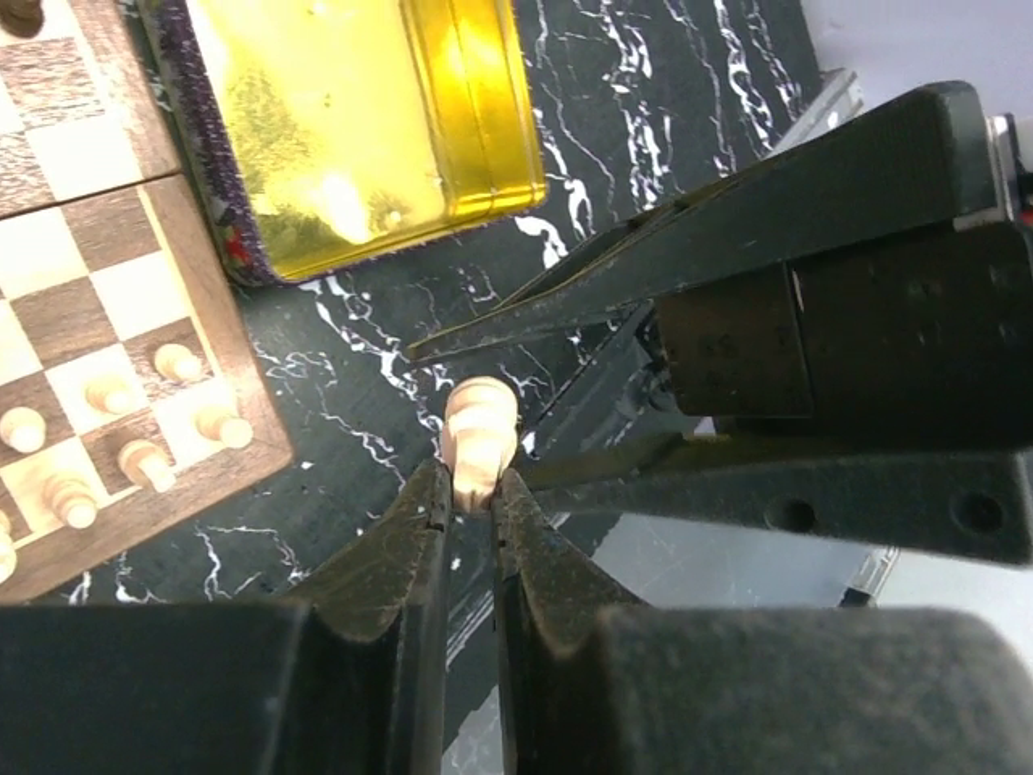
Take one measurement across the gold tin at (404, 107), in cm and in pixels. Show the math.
True span ≈ 17.9 cm
Endpoints: (184, 148), (526, 85)
Span in pixels = √((526 - 184)² + (148 - 85)²) = 348 px
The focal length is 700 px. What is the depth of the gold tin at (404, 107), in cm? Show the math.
Distance from the camera = focal length × true span / span in pixels = 700 × 17.9 / 348 = 36.0 cm
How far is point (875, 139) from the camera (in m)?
0.121
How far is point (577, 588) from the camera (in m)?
0.080
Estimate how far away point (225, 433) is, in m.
0.322
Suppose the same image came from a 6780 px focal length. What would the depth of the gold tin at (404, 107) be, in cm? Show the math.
Distance from the camera = focal length × true span / span in pixels = 6780 × 17.9 / 348 = 348.7 cm
